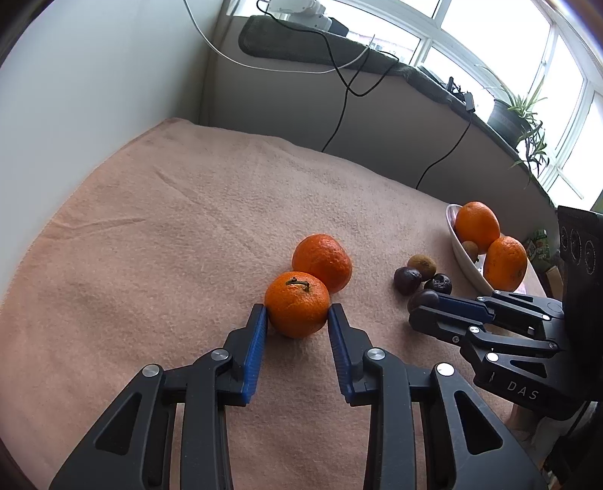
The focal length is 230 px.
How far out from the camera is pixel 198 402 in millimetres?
52

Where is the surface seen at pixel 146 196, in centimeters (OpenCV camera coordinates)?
(-13.2, -4.2, 16.5)

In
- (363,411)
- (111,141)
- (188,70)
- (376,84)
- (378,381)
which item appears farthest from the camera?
(376,84)

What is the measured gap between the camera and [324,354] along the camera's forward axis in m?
0.13

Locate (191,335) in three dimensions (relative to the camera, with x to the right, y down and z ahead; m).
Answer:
(-0.060, 0.049, 0.110)

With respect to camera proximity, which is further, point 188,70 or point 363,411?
point 188,70

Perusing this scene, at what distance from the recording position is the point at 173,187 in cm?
18.2

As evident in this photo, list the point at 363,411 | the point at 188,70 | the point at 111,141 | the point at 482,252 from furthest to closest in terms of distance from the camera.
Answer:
1. the point at 188,70
2. the point at 482,252
3. the point at 111,141
4. the point at 363,411

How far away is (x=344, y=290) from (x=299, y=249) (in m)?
0.05

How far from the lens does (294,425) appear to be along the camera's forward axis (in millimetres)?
93

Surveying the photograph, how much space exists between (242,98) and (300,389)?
0.46 meters

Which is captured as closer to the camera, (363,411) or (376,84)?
(363,411)

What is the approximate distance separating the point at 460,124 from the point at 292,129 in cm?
37.4

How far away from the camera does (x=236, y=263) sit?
5.99 inches

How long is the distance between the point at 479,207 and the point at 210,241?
306 mm

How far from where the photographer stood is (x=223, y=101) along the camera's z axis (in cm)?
37.9

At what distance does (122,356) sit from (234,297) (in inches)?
3.06

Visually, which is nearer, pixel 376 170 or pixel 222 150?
pixel 222 150

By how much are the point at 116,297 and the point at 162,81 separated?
0.922 feet

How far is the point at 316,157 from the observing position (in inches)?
11.66

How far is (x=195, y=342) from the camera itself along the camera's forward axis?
108 mm

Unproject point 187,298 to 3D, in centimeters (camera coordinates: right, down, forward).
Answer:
(-6.7, 3.1, 12.4)

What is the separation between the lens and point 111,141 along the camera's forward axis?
6.49 inches
